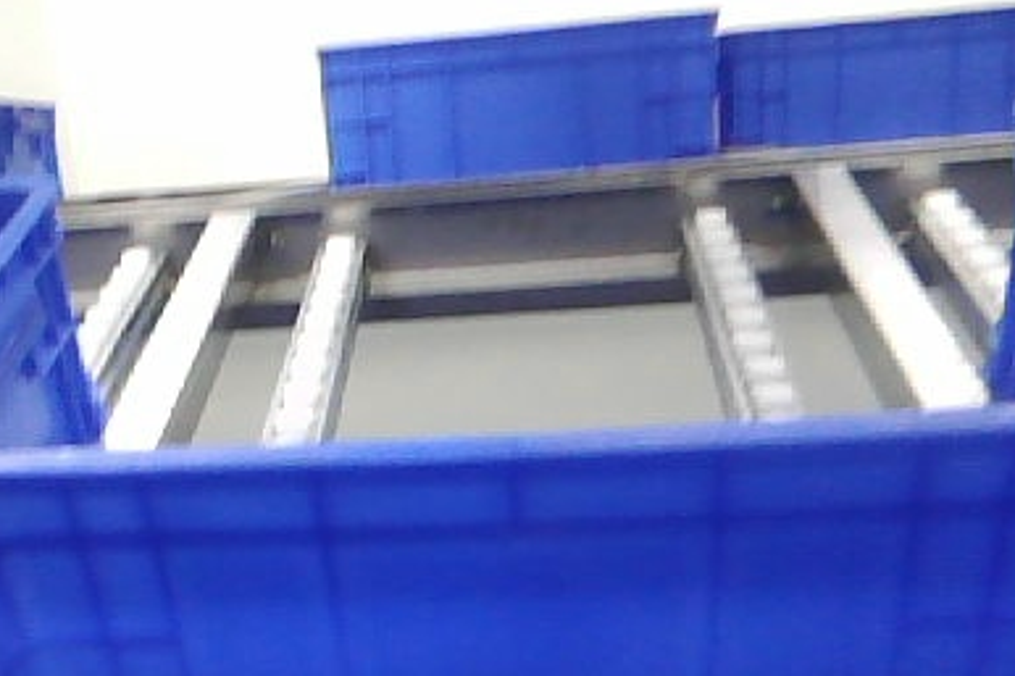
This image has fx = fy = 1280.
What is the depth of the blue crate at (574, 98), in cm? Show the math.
Real span ≈ 39.0 cm
Opposite edges: (329, 120), (714, 83)
Span in pixels = √((714 - 329)² + (120 - 83)²) = 387 px
Distance = focal length · real span / span in pixels = 1280 · 39.0 / 387 = 129.0 cm
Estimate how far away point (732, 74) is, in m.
1.548
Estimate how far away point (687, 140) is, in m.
1.309
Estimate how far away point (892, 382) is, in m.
0.739
